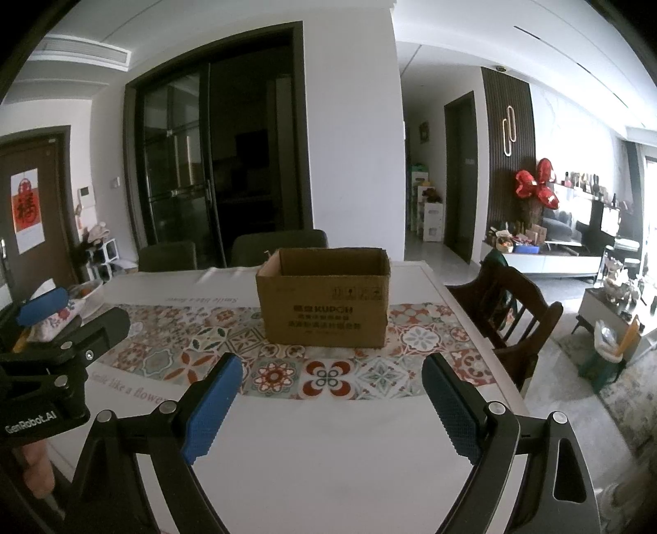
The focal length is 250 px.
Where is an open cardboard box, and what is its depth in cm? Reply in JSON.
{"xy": [325, 302], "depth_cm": 42.4}
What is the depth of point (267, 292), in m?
0.431
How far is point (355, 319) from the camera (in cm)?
43.2
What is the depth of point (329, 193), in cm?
149.2
